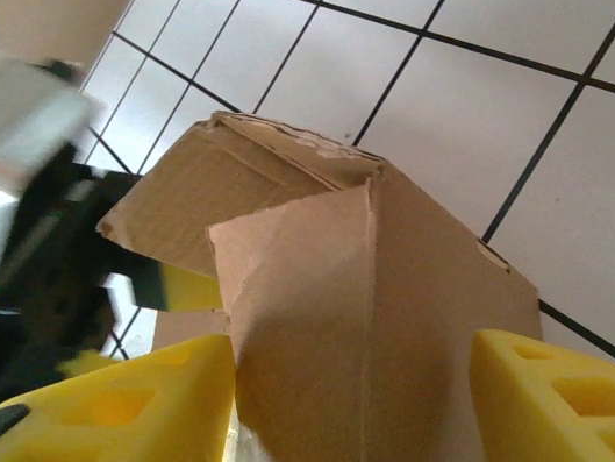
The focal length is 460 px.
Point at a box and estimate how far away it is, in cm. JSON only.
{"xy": [359, 292], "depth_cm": 8.0}
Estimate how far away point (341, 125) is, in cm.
29.1
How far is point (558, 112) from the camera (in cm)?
21.6
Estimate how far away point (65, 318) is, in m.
0.159
